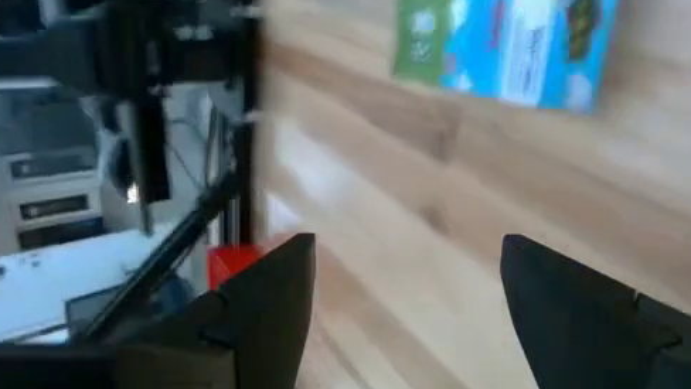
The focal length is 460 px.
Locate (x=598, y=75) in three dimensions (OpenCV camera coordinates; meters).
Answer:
(0.095, -0.045, 0.166)

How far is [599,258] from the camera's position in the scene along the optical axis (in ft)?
0.65

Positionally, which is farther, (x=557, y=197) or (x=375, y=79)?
(x=375, y=79)

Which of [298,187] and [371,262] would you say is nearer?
[371,262]

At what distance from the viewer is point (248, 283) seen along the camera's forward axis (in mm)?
79

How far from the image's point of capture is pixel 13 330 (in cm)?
341.7

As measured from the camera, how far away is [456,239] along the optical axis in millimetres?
273

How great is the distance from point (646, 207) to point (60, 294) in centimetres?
424.6

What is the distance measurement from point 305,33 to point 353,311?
9.33 inches

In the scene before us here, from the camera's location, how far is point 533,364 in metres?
0.09

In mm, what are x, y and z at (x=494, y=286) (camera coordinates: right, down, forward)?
(83, 51, 255)

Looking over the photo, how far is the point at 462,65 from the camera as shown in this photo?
0.21 meters

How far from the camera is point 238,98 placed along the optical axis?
1.547 ft

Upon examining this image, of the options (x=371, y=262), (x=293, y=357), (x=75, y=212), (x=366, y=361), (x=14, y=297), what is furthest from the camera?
(x=75, y=212)

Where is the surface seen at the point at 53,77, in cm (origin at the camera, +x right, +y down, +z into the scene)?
(-25.6, -10.3, 40.9)

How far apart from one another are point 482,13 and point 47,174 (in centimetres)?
451.5

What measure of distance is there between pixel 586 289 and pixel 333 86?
301 millimetres

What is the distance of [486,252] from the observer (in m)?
0.26

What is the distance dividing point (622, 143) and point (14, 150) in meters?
4.54

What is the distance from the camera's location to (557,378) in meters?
0.08

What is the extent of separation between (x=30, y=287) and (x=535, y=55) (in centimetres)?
437.3

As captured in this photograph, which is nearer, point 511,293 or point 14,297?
point 511,293

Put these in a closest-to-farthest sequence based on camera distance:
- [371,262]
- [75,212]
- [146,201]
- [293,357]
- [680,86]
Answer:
[293,357]
[680,86]
[371,262]
[146,201]
[75,212]
